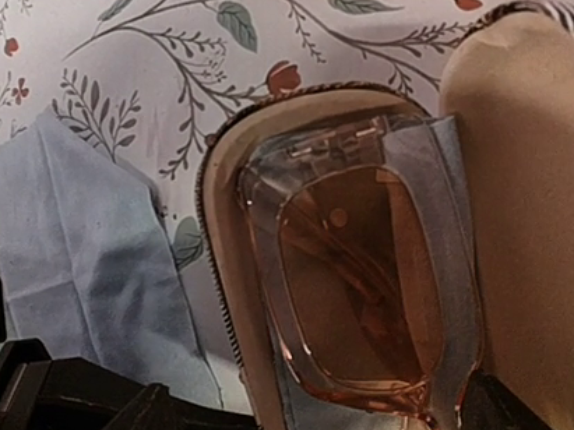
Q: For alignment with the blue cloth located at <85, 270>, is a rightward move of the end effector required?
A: Nope.
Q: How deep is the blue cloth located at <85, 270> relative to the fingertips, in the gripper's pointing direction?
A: Approximately 0.070 m.
